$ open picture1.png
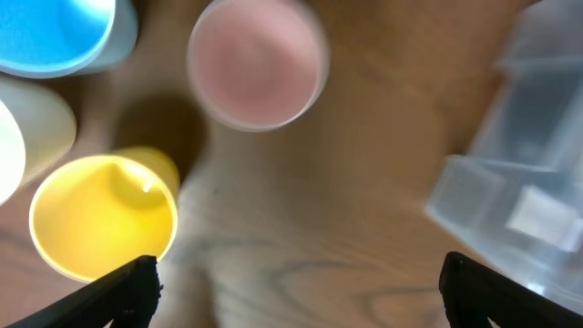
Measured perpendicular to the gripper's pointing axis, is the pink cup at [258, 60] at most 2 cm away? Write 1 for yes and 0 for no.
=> 0
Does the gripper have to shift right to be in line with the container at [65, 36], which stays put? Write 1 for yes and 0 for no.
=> 0
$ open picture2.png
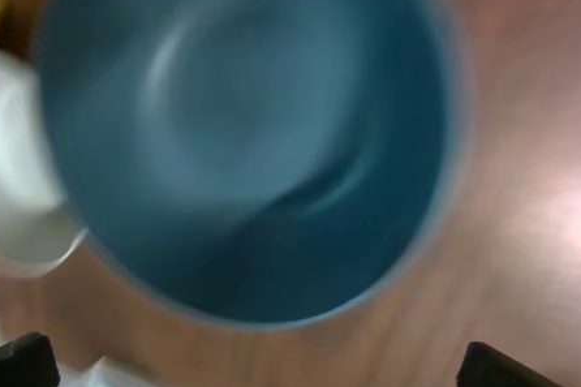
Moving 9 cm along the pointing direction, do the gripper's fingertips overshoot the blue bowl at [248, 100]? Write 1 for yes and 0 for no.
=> 0
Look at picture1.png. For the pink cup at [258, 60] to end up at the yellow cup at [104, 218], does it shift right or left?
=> left
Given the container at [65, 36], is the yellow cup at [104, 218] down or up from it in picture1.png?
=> down
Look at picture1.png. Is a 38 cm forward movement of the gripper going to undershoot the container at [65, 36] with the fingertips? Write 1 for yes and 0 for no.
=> 0
